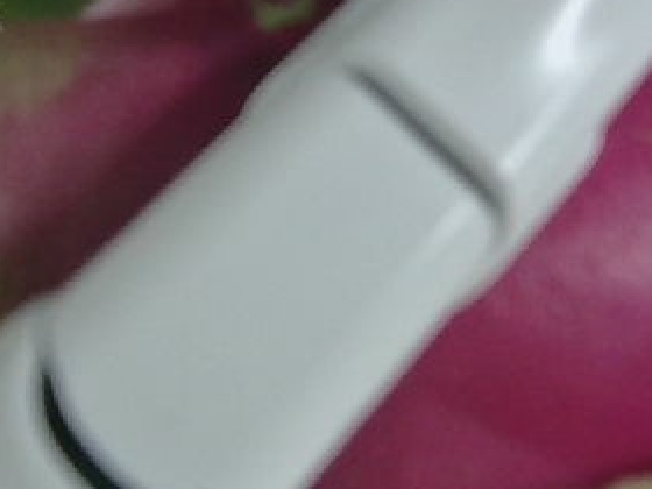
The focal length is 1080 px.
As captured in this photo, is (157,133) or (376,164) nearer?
(376,164)

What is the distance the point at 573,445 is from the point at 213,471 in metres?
0.035

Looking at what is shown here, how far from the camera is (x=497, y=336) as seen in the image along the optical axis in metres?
0.083

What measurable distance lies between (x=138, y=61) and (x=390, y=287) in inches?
1.34

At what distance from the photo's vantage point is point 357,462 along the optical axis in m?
0.085

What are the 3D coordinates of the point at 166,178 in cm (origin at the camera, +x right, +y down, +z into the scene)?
(-1.3, -0.5, 8.4)

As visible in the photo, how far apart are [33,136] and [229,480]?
0.036 meters

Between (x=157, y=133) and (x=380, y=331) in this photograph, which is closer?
(x=380, y=331)

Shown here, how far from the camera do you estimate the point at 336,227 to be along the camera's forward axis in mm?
63

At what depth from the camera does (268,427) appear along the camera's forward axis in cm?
6.3

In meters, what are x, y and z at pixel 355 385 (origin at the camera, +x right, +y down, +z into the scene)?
(0.002, 0.008, 0.065)

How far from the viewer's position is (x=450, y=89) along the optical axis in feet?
0.213

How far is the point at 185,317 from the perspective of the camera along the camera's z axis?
6.2 centimetres

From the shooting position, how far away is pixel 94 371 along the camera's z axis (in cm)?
6.1

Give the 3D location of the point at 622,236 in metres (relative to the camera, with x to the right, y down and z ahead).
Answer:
(0.023, -0.001, 0.084)

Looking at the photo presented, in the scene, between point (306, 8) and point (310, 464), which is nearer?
point (310, 464)

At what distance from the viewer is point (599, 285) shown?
0.273 feet

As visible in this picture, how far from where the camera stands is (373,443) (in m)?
0.084

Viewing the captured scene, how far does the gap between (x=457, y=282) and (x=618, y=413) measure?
0.082ft
